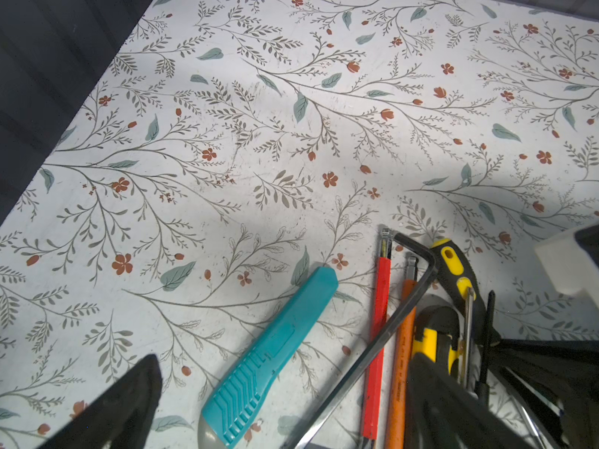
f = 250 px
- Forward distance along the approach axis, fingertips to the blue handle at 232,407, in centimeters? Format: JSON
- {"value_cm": 4.7}
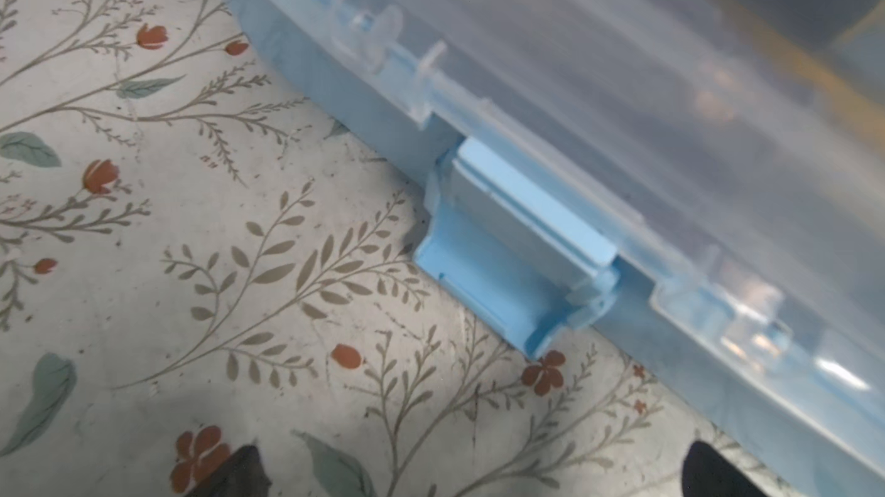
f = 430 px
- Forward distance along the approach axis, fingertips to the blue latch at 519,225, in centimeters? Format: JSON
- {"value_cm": 0.7}
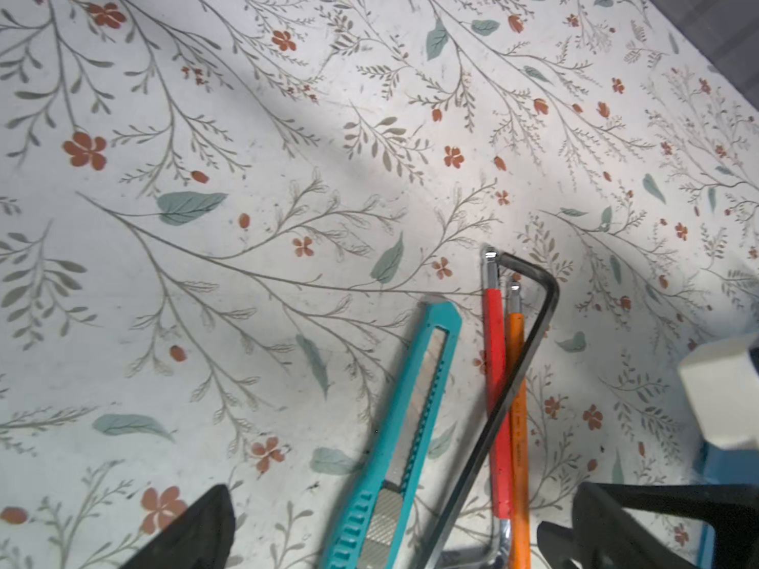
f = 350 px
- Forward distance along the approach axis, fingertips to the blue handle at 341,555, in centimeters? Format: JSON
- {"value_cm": 3.6}
